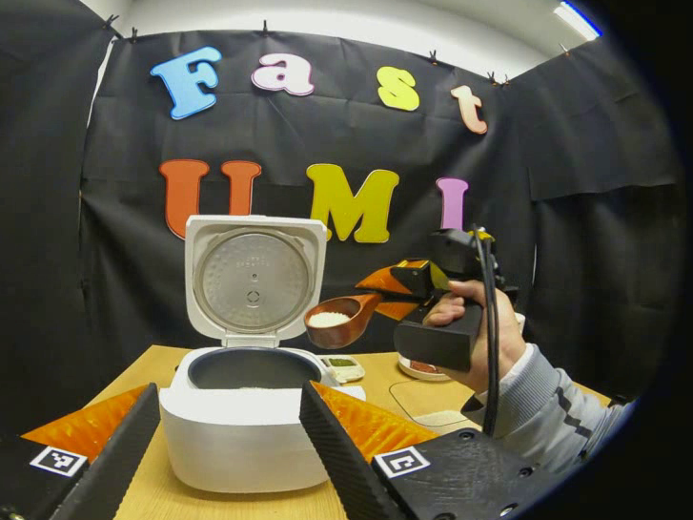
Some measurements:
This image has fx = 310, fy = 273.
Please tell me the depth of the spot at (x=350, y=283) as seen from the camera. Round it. around 105 centimeters
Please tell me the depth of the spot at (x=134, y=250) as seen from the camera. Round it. around 74 centimeters
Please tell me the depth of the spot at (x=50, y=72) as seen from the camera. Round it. around 37 centimeters
